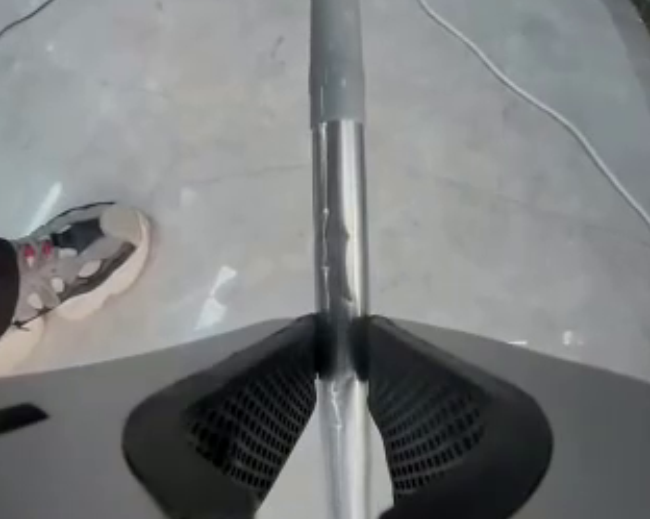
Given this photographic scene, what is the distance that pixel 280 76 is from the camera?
0.397 meters

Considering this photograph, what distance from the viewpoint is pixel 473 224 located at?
0.335 m

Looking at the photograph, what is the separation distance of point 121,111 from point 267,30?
26.8 centimetres

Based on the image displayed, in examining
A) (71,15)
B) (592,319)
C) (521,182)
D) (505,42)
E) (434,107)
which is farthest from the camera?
(71,15)

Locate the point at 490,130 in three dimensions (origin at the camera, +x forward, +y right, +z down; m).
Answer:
(0.367, 0.223, -0.163)

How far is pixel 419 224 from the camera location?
33.7cm

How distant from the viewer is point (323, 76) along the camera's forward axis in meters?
0.101

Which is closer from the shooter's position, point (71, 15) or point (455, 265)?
point (455, 265)

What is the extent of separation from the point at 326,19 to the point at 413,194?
27.1cm

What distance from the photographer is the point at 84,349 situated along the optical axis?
0.309 meters

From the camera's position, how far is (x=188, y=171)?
36.0 cm

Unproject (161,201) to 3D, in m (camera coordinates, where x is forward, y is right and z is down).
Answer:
(0.352, -0.194, -0.061)

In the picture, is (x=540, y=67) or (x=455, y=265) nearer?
(x=455, y=265)

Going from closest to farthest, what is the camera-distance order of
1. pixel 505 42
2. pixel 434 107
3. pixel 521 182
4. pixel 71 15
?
pixel 521 182, pixel 434 107, pixel 505 42, pixel 71 15

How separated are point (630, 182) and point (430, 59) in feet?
1.181

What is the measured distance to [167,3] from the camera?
0.463 metres

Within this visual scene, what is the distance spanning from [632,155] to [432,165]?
1.149 ft

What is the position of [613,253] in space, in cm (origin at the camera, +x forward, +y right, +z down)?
(31.9, 35.7, 1.5)

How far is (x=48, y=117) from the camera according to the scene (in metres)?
0.393

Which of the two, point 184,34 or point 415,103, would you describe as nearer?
point 415,103

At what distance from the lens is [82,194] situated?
0.356 metres

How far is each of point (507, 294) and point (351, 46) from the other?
0.307 meters

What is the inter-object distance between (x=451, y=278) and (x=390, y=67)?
12.22 inches
